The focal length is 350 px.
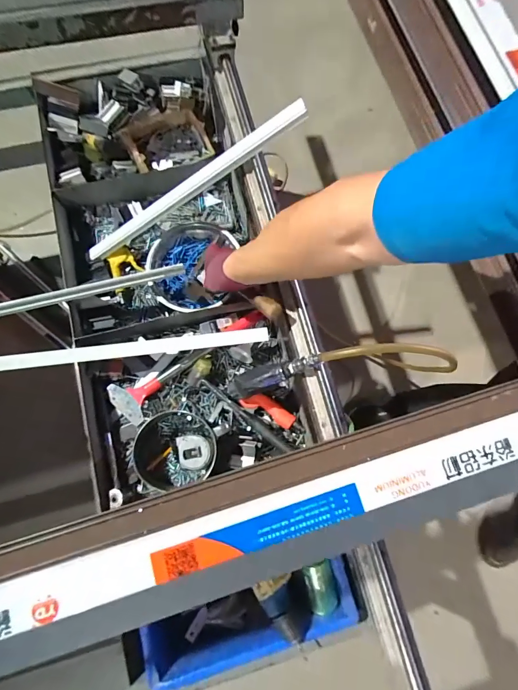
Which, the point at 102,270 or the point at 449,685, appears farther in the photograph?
the point at 449,685

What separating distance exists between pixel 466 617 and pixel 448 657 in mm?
123

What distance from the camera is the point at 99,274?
78.4 cm

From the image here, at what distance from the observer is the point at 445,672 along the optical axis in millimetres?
1034

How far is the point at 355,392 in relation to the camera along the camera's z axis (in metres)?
1.235

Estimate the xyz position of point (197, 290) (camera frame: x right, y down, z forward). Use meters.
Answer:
(-0.129, -0.116, 0.738)

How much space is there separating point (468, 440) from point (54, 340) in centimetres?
135.0

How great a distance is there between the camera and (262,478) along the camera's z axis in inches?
12.33

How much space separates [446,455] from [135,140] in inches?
35.86

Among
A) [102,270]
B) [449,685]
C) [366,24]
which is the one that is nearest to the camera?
[366,24]

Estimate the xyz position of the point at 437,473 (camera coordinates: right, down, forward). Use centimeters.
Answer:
(13.7, 9.8, 26.8)

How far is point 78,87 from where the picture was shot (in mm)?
862

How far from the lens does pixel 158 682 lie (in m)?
0.545

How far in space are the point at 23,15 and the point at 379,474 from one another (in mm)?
891

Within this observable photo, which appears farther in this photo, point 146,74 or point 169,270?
point 146,74

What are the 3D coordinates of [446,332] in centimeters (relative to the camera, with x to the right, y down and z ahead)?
(69.8, -4.6, 130.0)

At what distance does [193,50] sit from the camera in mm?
846

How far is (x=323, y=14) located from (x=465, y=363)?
140.7 centimetres

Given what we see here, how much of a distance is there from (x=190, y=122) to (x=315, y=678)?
65.57 inches

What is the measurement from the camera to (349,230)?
0.345 m

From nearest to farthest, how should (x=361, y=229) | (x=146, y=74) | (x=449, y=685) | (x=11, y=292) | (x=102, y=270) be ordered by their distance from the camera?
(x=361, y=229), (x=102, y=270), (x=146, y=74), (x=449, y=685), (x=11, y=292)

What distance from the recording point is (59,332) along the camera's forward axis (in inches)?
50.65
